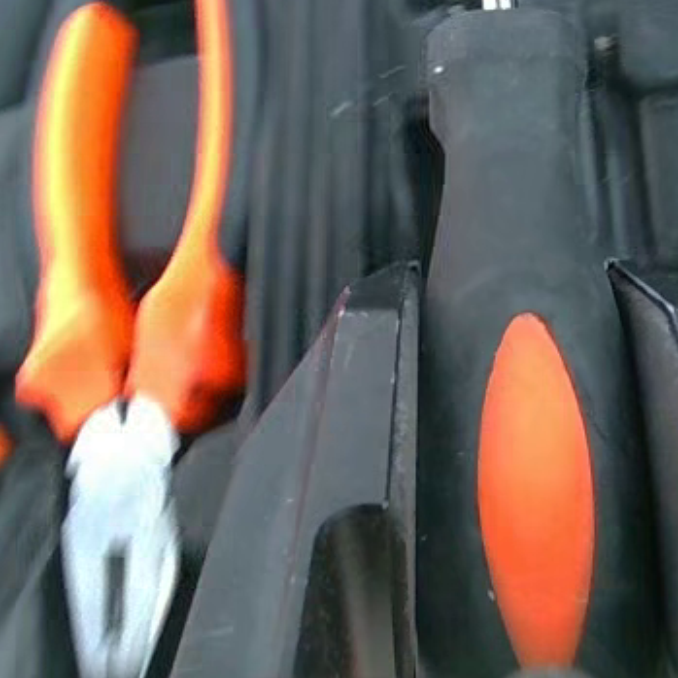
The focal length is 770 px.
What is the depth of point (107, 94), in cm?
13.9
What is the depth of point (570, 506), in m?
0.068
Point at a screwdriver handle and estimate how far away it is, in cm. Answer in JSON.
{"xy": [533, 461], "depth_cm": 6.9}
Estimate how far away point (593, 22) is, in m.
0.122
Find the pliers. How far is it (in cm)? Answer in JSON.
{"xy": [78, 228], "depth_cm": 12.5}
